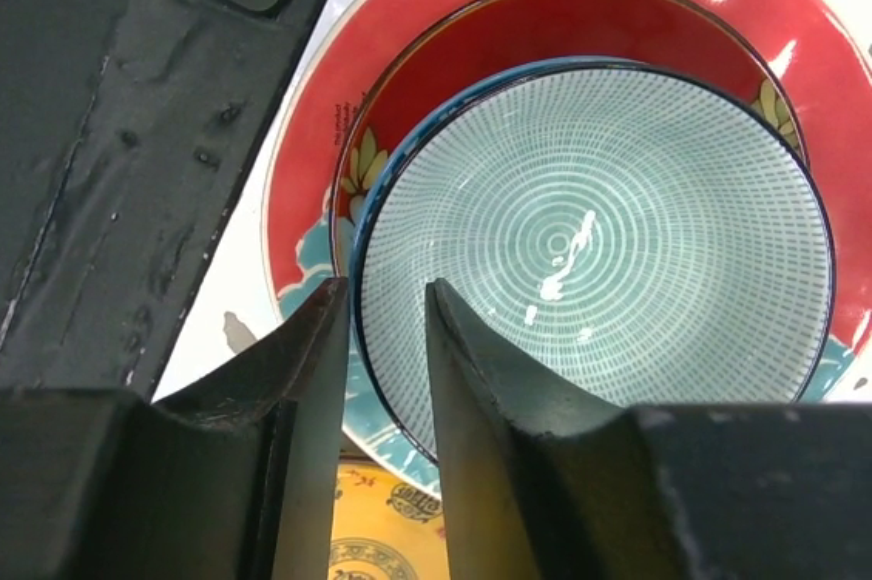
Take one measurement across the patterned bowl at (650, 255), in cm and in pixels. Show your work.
Actual span ≈ 11.2 cm
Opposite edges: (352, 280), (821, 207)
Span in the image = √((821 - 352)² + (280 - 207)²) = 475 px
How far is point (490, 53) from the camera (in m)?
0.195
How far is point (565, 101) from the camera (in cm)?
14.8
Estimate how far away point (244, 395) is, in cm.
7.8
